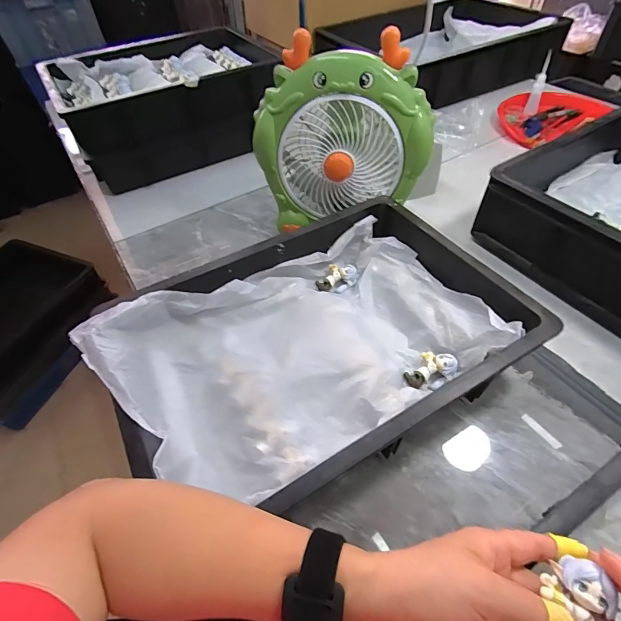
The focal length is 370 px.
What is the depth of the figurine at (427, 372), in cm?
45.3
